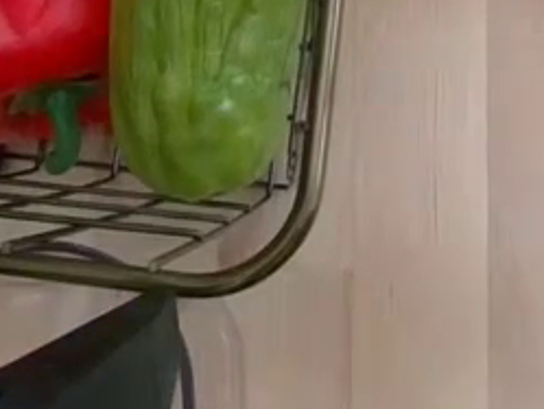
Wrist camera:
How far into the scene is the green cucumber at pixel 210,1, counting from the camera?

It's about 179 mm away.

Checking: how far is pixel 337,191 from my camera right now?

About 254 mm.

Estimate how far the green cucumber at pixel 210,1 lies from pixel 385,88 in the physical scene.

approx 96 mm

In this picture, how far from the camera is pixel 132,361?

Depth: 89 mm.

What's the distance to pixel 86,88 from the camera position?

Approximately 219 mm.

